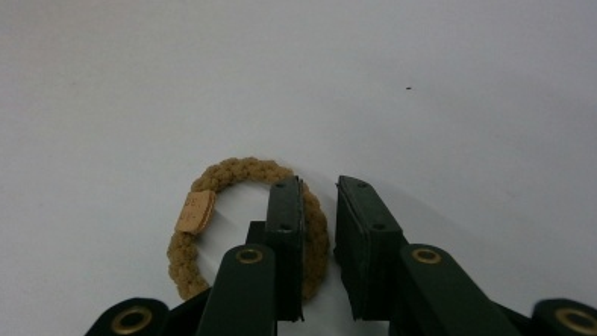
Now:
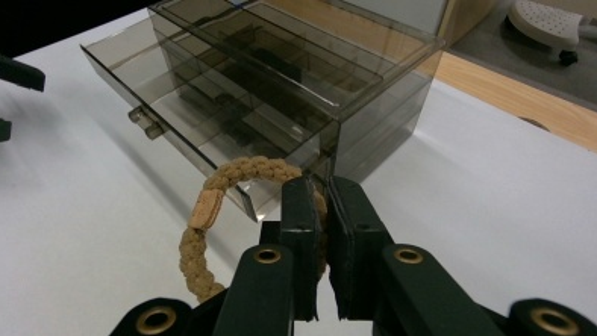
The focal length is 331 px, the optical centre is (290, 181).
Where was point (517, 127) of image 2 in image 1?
out of view
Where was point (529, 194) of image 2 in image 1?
out of view
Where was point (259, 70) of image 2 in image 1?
out of view
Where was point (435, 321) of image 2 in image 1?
on the gripper
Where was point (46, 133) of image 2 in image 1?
out of view
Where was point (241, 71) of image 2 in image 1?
out of view
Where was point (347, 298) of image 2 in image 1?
on the gripper
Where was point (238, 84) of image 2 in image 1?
out of view
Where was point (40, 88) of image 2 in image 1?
out of view
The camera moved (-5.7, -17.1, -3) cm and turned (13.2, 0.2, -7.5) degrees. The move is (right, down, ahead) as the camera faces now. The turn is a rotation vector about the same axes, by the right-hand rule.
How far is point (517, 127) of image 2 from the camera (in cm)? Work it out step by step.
Match in image 1: out of view, so can't triangulate
Depth ≈ 34.0 cm
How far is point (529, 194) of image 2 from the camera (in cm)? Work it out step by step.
Match in image 1: out of view, so can't triangulate
Depth ≈ 29.1 cm
